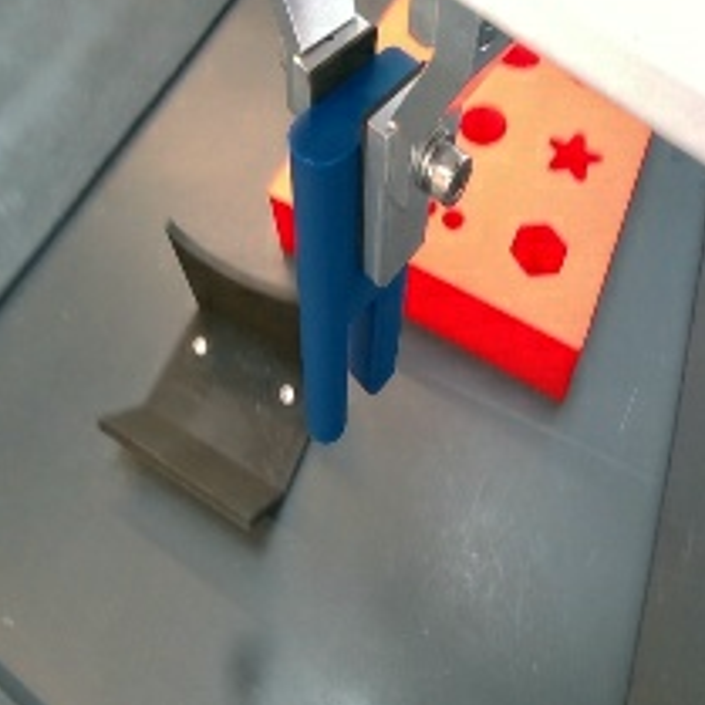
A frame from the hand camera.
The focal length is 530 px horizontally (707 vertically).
camera depth of pixel (x=237, y=699): 29.9 centimetres
camera depth of pixel (x=11, y=419): 38.9 centimetres
camera depth of pixel (x=446, y=645): 30.0 centimetres
camera depth of pixel (x=288, y=210): 38.6 centimetres
camera depth of pixel (x=11, y=325): 42.6 centimetres
camera depth of pixel (x=362, y=136): 12.3 centimetres
depth to pixel (x=79, y=632): 32.2 centimetres
range pixel (x=237, y=699) to pixel (x=79, y=632): 10.7 centimetres
